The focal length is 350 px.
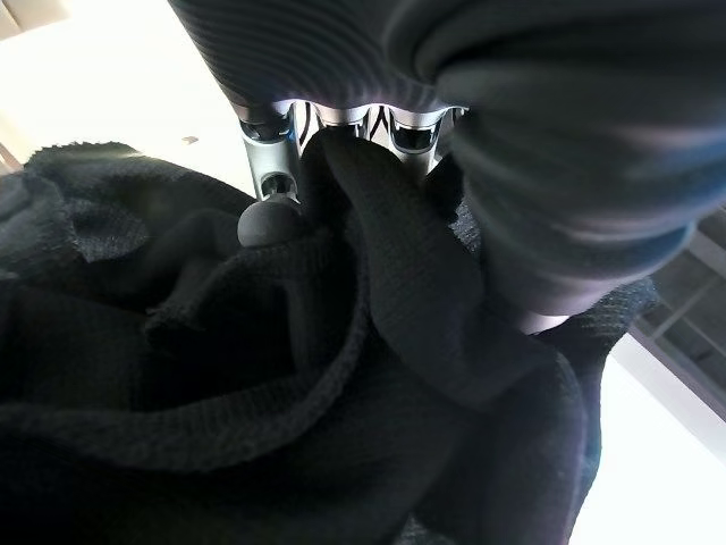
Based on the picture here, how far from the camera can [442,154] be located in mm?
123

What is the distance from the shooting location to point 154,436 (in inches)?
2.61

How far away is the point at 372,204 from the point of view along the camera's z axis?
73mm

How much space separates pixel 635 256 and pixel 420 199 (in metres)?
0.038

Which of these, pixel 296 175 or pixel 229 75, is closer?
pixel 229 75

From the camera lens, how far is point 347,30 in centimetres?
6.1

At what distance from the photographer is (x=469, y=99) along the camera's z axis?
0.054 m

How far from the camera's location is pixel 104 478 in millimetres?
65

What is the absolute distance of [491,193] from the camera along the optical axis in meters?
0.061

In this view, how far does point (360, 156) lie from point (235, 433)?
6.4 centimetres

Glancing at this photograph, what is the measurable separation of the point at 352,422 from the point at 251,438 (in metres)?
0.019

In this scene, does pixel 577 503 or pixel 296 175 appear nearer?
pixel 577 503

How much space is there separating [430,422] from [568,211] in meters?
0.044

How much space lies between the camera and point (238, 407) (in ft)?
0.231

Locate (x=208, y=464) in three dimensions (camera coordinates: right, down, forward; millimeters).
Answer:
(-30, 32, 65)

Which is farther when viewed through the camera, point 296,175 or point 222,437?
point 296,175

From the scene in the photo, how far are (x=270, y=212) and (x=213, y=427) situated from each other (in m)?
0.053

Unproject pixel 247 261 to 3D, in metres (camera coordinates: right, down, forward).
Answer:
(-0.027, -0.006, 0.078)

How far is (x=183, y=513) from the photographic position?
6.3 cm

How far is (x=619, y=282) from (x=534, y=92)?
3.8 cm

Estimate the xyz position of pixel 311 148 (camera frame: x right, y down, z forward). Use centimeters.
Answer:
(-1.6, -3.8, 9.5)
